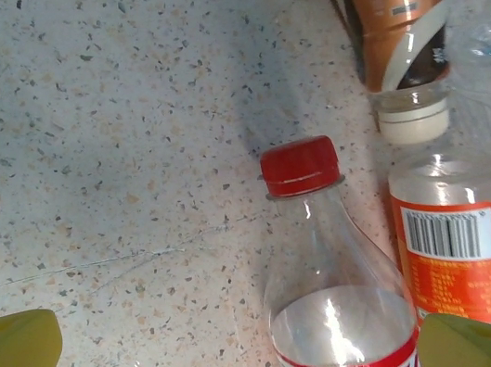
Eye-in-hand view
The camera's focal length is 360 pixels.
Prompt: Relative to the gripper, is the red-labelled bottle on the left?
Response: no

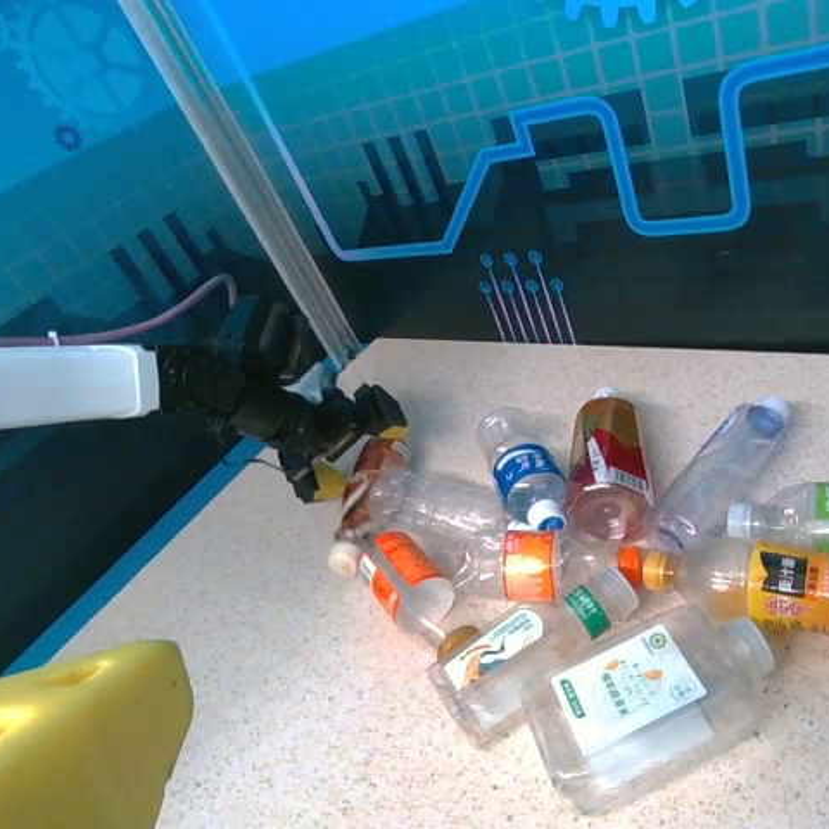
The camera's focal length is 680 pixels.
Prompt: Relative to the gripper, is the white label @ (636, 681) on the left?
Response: no

